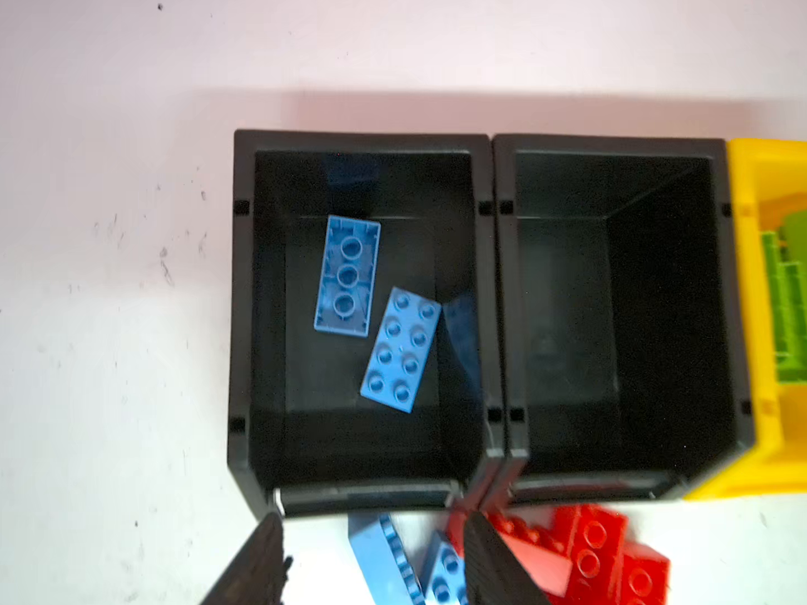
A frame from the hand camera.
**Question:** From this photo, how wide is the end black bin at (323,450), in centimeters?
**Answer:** My estimate is 11.9 cm.

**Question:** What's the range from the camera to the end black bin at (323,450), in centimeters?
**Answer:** Looks like 23.5 cm.

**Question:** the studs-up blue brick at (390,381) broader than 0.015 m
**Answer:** Yes.

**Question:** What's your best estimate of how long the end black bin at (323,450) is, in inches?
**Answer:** Maybe 7.0 in.

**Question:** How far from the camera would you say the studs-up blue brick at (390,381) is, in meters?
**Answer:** Its depth is about 0.223 m.

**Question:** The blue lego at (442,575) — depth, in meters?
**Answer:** Depth: 0.217 m.

